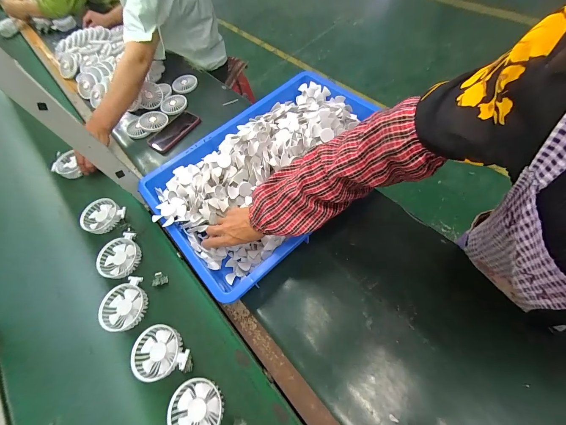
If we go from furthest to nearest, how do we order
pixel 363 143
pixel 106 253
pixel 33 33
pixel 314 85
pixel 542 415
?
1. pixel 33 33
2. pixel 314 85
3. pixel 106 253
4. pixel 542 415
5. pixel 363 143

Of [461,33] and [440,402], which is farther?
[461,33]

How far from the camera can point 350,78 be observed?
184.7 centimetres

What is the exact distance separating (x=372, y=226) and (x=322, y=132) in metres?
0.23

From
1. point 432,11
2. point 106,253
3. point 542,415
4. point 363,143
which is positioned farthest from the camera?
point 432,11

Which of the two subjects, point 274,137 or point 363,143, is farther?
point 274,137

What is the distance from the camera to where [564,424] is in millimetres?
359

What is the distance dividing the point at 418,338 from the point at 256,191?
0.38 metres

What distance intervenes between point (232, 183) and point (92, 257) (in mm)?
383

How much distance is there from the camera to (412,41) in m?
1.81

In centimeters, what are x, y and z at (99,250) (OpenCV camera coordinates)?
(-43.4, 8.9, 58.9)

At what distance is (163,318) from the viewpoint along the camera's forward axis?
0.51 m

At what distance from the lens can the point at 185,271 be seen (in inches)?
22.24

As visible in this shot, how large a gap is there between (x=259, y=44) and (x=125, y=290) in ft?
7.58

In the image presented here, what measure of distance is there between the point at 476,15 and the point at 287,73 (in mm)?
1321

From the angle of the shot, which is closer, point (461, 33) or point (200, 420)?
point (200, 420)

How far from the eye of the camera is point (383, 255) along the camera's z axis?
52.4cm

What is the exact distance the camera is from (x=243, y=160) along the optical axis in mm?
545

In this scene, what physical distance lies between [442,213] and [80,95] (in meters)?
1.62

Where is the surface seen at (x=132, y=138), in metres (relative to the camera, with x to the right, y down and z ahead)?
(-0.462, -0.227, 0.764)

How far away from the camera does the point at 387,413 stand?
1.307 ft

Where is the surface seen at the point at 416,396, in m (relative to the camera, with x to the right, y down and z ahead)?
(0.217, 0.299, 0.405)

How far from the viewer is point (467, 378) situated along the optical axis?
16.03 inches
